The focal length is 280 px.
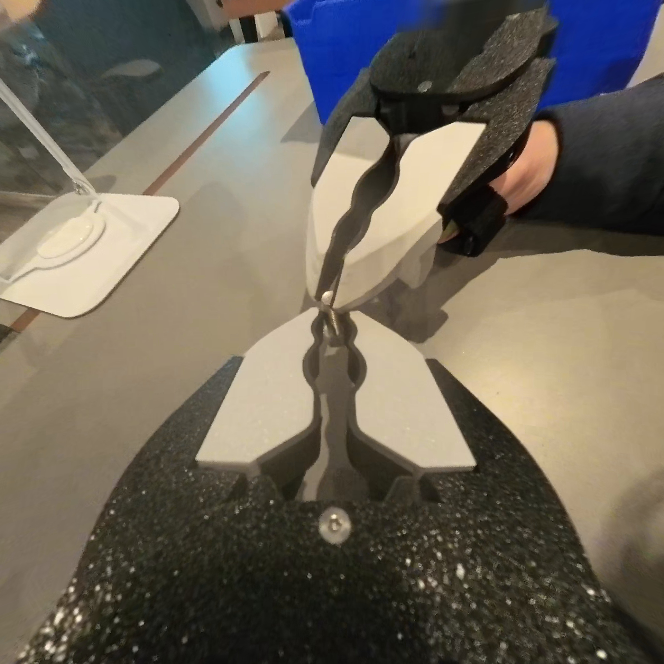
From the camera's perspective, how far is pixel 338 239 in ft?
0.415

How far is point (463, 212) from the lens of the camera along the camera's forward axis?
11.9 centimetres

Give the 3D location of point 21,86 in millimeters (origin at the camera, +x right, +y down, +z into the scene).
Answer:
(-2391, -1888, 2144)

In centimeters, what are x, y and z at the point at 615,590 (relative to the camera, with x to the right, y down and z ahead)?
(11.2, 10.3, 11.0)

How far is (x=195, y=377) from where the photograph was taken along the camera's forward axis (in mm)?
198

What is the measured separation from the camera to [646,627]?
104 mm

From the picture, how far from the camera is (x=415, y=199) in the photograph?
11.2 centimetres

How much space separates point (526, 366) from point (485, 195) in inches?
3.91

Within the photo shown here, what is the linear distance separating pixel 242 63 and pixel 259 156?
36.2 cm

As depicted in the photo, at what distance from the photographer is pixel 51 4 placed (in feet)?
2.203

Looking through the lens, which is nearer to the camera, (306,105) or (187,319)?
(187,319)

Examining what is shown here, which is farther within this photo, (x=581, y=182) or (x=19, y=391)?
(x=19, y=391)

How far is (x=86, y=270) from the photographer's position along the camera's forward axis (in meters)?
0.281

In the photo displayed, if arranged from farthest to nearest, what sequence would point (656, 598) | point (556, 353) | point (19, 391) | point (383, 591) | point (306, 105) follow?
point (306, 105)
point (19, 391)
point (556, 353)
point (656, 598)
point (383, 591)

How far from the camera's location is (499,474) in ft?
0.202

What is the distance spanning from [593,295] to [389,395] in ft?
0.582

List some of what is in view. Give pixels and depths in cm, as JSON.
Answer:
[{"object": "grey bench", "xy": [521, 359], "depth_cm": 16.2}]

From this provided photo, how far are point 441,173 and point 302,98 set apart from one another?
1.334 feet
